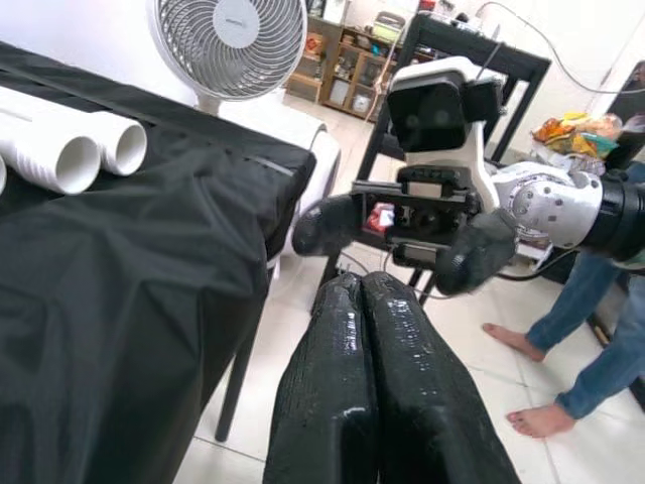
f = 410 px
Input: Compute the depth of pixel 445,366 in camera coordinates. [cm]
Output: Looks like 6.4 cm.
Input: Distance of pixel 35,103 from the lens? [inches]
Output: 13.9 in.
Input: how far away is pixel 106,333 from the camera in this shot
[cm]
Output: 21.5 cm from the camera.
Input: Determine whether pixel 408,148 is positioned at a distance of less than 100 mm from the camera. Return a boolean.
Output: false
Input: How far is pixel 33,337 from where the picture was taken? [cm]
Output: I'd say 20.6 cm.
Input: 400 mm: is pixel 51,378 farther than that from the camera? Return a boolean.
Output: false
